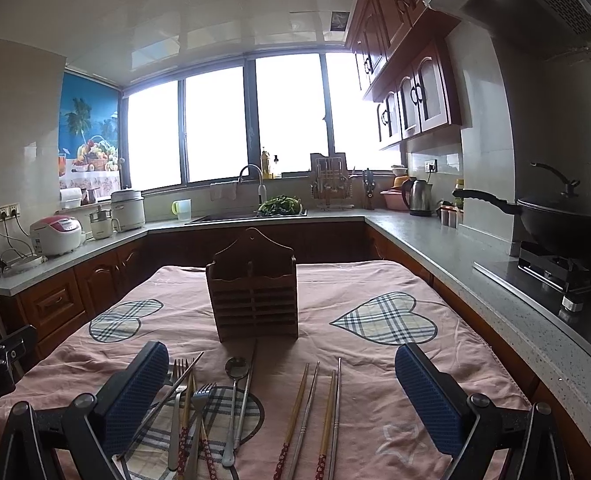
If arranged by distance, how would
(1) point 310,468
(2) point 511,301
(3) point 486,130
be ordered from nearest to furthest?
1. (1) point 310,468
2. (2) point 511,301
3. (3) point 486,130

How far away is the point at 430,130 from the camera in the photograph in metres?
1.163

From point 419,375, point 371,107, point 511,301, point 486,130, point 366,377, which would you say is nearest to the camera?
point 419,375

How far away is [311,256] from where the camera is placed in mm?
1646

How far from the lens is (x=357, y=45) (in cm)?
171.9

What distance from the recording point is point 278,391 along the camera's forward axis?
0.314 m

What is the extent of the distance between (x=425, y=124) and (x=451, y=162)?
16.41 inches

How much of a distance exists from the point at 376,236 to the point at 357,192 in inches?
28.06

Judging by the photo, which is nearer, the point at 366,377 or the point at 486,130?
the point at 366,377

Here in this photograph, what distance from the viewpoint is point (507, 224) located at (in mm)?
684

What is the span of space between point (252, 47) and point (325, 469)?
2681 mm

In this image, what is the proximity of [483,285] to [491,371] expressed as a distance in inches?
9.42

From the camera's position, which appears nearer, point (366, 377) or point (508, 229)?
point (366, 377)

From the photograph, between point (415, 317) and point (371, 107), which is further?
point (371, 107)

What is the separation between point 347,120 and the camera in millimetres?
2197

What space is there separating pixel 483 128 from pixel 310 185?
146.2cm

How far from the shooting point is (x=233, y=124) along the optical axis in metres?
2.253

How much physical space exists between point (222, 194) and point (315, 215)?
888 mm

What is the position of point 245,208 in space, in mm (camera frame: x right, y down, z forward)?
(-400, -253, 2138)

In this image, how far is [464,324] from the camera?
1.424 ft

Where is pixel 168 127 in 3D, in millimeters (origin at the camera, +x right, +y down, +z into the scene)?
(-1212, -1126, 2259)

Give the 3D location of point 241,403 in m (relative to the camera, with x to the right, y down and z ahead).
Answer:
(-0.067, 0.206, 0.291)

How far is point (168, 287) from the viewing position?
0.700 m
